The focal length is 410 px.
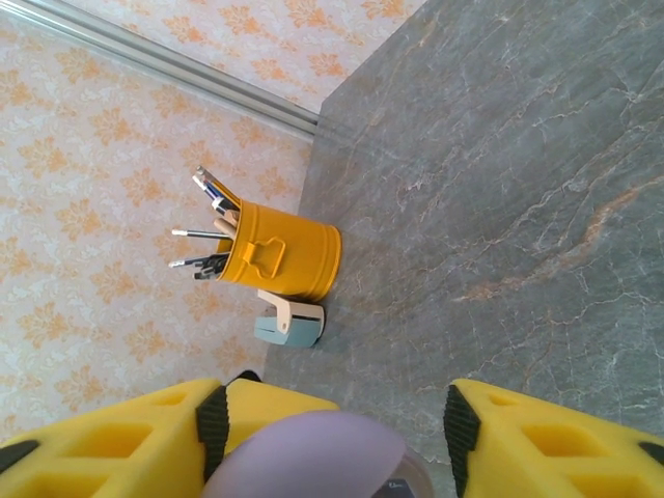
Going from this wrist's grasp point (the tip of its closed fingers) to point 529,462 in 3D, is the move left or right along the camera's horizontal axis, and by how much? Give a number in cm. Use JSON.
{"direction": "right", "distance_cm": 2.8}

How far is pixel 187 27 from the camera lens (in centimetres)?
54.7

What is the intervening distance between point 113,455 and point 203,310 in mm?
570

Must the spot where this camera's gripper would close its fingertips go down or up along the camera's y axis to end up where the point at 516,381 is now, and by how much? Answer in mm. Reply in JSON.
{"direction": "down", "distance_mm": 37}

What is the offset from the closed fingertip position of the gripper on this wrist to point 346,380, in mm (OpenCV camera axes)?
(8, 86, 272)

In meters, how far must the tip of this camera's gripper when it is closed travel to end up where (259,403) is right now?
0.03

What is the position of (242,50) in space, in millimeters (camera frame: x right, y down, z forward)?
(-133, -276, 570)

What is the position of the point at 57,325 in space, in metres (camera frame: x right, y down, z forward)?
(-0.365, 0.104, 0.526)

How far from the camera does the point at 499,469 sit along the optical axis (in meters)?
0.07

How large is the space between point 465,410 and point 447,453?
7.38 inches

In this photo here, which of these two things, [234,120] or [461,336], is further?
[234,120]

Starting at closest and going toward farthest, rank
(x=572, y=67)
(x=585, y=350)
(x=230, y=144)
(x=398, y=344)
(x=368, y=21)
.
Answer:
1. (x=585, y=350)
2. (x=572, y=67)
3. (x=398, y=344)
4. (x=368, y=21)
5. (x=230, y=144)

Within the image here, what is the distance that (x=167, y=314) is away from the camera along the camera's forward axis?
1.932ft

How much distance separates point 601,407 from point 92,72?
0.69 m

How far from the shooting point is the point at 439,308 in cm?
28.2

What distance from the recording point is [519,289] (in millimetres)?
228

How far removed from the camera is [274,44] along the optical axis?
543mm

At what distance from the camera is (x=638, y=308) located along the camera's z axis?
0.17 m

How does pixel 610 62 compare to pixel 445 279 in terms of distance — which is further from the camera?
pixel 445 279

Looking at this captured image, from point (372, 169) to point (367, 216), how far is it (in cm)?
5.4

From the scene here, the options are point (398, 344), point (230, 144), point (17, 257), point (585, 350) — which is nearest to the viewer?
point (585, 350)

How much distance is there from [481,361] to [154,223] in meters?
0.51

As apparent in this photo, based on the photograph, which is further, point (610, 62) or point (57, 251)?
point (57, 251)

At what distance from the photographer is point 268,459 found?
0.07 meters

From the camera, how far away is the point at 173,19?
1.759 feet

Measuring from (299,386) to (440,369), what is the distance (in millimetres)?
227

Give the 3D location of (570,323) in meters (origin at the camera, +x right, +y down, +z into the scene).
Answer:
(0.114, 0.038, 0.197)
